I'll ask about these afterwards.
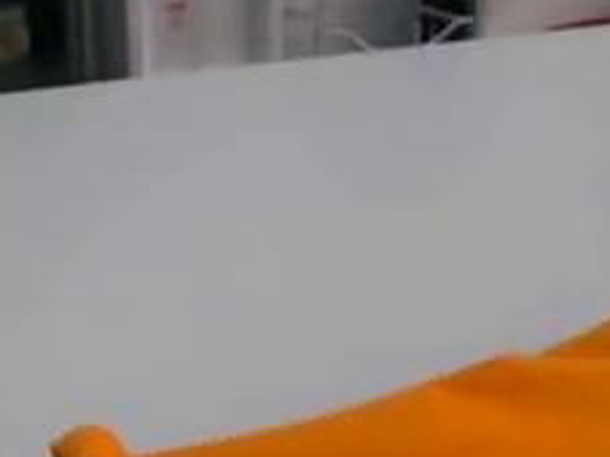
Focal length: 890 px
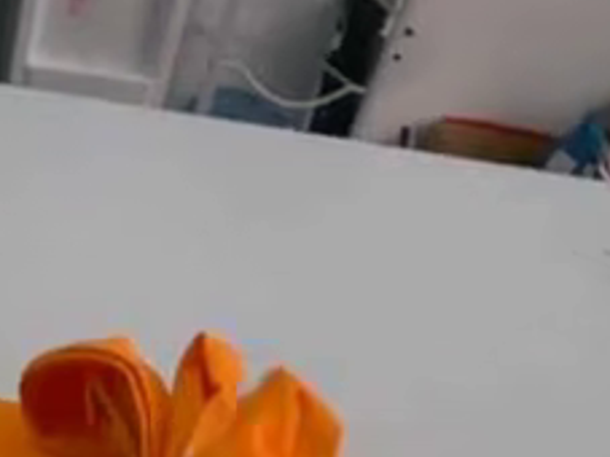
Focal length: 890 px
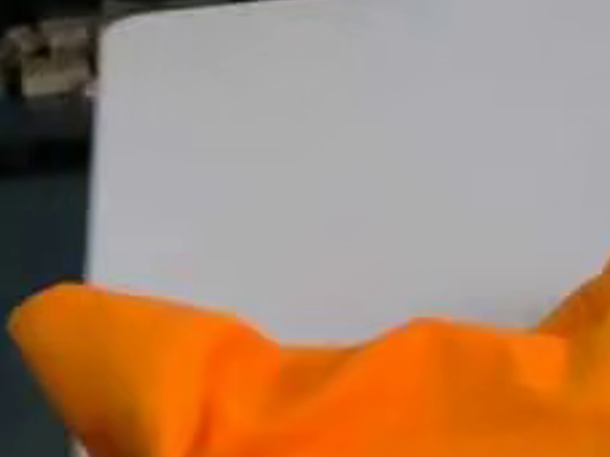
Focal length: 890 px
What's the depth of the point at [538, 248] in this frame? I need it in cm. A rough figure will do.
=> 40 centimeters
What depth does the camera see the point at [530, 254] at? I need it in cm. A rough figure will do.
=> 40 centimeters
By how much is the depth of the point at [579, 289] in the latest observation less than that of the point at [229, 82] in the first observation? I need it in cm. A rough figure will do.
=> 29 centimeters
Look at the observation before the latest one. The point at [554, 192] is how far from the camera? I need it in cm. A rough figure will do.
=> 76 centimeters
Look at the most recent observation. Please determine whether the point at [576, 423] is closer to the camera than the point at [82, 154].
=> Yes
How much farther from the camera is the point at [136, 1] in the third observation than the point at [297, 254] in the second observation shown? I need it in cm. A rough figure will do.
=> 130 centimeters
